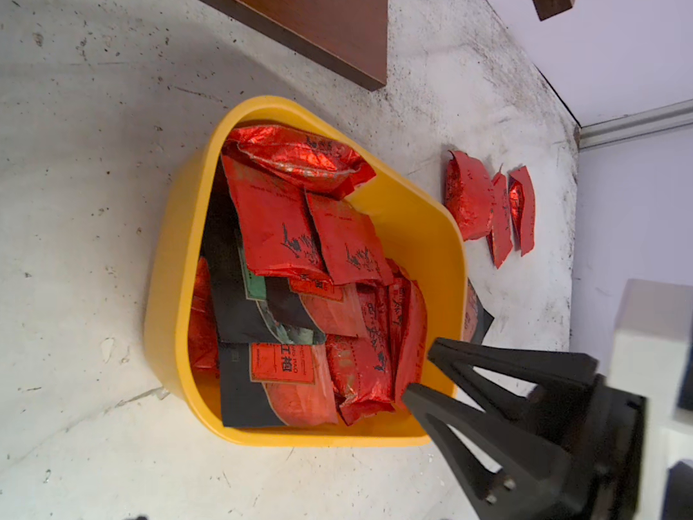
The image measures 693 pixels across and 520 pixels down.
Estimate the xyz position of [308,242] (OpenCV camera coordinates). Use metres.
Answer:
(-0.022, -0.008, 0.235)

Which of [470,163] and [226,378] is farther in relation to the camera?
[470,163]

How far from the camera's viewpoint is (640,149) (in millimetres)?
801

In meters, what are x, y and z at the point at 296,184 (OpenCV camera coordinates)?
(-0.030, -0.039, 0.251)

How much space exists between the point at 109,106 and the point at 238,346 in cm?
13.6

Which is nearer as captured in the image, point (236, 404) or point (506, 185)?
point (236, 404)

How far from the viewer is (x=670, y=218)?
0.752 m

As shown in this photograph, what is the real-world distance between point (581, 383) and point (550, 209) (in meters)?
0.546

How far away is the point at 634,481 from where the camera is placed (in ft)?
0.645

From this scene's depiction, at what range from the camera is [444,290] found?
370 millimetres

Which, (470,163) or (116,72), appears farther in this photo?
(470,163)

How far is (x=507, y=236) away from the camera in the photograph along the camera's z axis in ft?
1.899

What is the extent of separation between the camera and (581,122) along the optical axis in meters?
0.838

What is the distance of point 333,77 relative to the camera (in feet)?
1.169

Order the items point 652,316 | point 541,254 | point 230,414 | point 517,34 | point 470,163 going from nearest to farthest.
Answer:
1. point 652,316
2. point 230,414
3. point 470,163
4. point 517,34
5. point 541,254

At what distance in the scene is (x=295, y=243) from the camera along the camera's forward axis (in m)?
0.223

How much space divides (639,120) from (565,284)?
27.7cm

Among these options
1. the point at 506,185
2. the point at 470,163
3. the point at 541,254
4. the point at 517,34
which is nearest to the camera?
the point at 470,163

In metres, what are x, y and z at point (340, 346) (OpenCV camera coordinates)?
(-0.006, 0.053, 0.277)

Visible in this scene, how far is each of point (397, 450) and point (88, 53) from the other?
1.194 feet

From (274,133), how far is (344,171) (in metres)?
0.046

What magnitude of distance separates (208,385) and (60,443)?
0.255 feet

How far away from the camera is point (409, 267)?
0.390 metres
